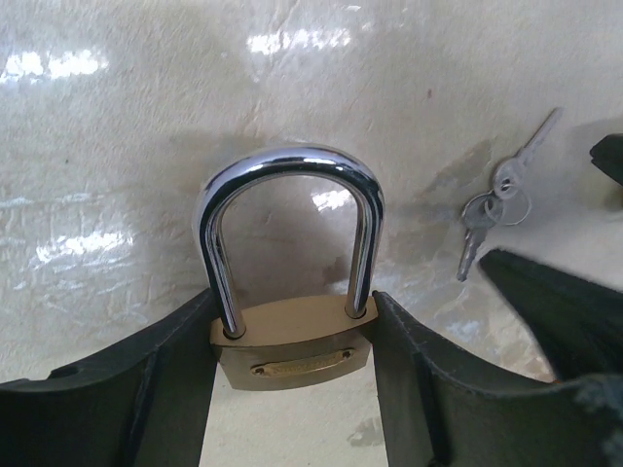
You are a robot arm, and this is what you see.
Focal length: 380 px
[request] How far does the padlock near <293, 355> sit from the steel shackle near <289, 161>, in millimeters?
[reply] about 66 mm
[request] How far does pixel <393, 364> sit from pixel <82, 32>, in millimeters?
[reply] about 127 mm
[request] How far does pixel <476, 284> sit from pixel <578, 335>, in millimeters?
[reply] about 77 mm
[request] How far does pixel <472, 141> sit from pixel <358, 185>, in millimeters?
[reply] about 98 mm
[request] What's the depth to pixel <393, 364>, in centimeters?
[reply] about 10.1 cm
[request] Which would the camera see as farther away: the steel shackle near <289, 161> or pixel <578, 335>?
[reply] pixel <578, 335>
